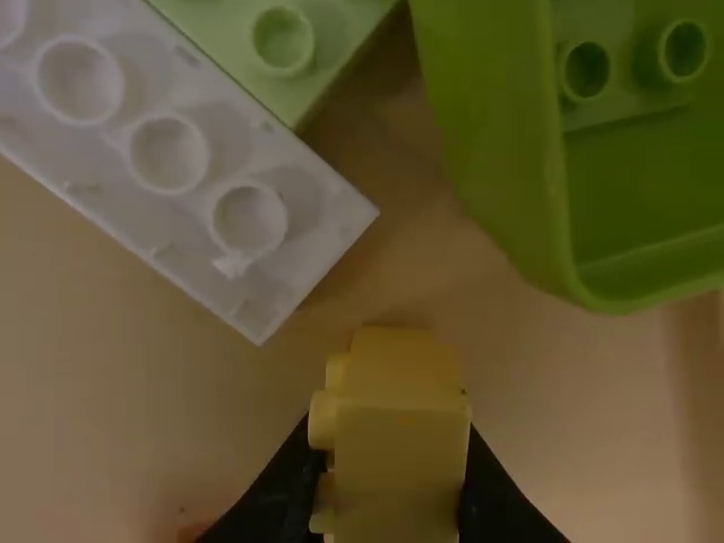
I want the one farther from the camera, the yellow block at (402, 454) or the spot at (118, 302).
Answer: the spot at (118, 302)
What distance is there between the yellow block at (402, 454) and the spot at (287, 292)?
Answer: 3.3 cm
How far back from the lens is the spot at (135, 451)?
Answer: 9.7 cm
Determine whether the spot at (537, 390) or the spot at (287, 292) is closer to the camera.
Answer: the spot at (287, 292)
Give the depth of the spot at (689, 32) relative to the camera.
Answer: 6.7 cm
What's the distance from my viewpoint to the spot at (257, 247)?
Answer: 7.6 cm
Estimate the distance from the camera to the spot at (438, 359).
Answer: 7.9 cm
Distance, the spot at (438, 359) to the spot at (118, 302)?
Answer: 6.5 cm
